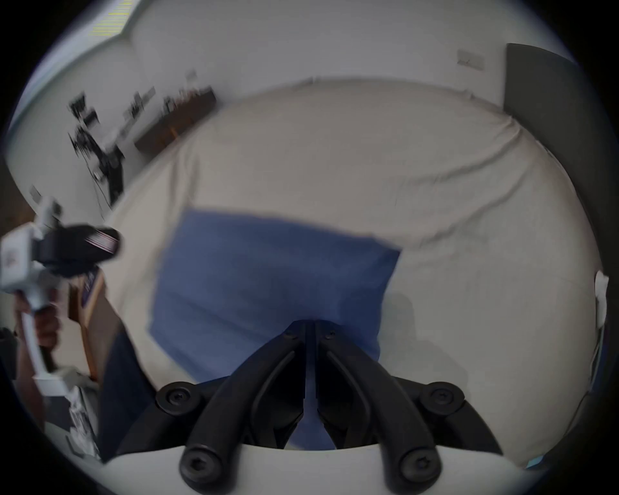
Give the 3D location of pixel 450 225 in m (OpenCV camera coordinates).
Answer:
(0.164, -0.027, 0.172)

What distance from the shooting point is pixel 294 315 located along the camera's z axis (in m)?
0.153

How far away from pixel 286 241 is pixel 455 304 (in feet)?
0.608

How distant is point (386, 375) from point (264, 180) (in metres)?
0.308

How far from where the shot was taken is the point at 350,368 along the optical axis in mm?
63

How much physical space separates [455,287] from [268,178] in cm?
30.4

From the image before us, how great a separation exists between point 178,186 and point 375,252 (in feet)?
1.673

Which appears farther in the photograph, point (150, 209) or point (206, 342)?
point (150, 209)

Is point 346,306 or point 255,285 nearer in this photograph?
point 346,306

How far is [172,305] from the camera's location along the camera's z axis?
0.616ft

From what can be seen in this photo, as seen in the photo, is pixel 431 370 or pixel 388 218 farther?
pixel 388 218

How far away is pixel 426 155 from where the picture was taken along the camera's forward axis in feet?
0.817

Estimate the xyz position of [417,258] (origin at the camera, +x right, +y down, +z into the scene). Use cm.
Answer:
(10.7, 1.0, 16.2)

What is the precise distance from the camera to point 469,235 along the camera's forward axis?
0.518 ft

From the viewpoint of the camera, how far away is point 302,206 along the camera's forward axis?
236mm

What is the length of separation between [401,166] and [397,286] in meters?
0.196

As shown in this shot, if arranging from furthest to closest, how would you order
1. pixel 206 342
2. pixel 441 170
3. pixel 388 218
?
pixel 441 170, pixel 388 218, pixel 206 342

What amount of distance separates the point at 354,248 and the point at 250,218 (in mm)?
148

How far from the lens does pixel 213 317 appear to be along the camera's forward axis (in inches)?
6.66

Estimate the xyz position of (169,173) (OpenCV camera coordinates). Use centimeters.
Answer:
(-51.1, -27.2, 50.4)

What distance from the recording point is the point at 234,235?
0.227 meters

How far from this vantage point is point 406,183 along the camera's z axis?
0.726 ft

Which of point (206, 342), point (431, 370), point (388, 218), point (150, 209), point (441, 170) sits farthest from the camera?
point (150, 209)
